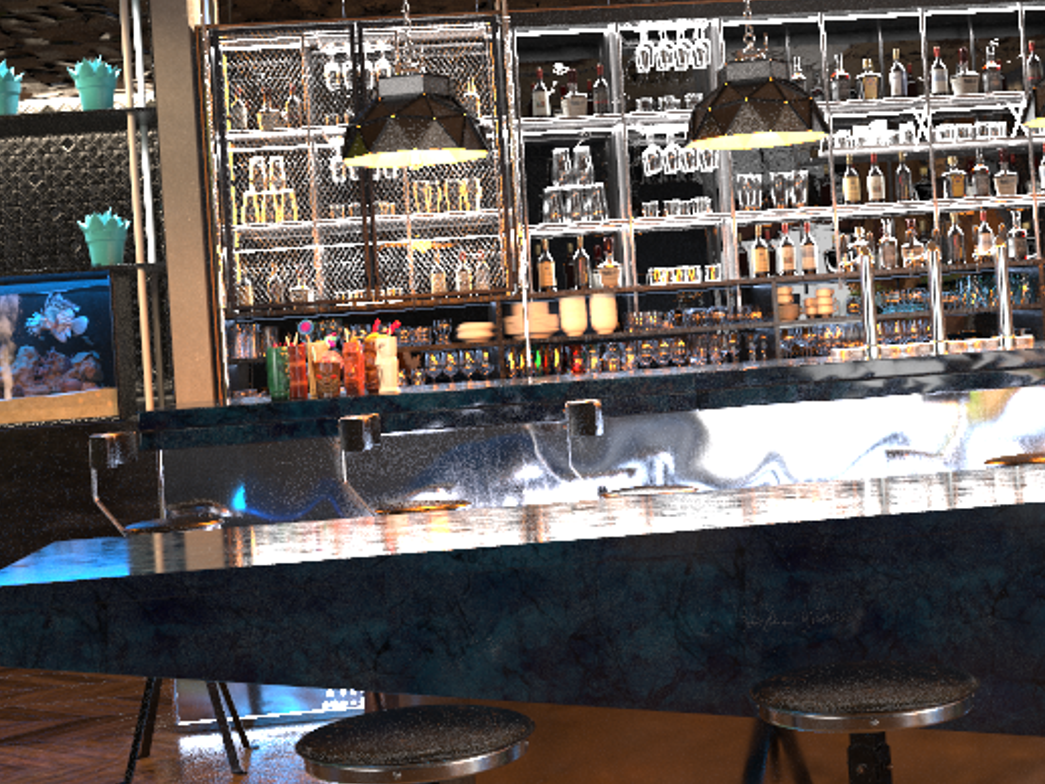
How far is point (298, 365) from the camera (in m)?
6.795
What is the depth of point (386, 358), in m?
6.699
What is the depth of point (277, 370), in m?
6.642
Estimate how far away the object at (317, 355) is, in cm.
692.5
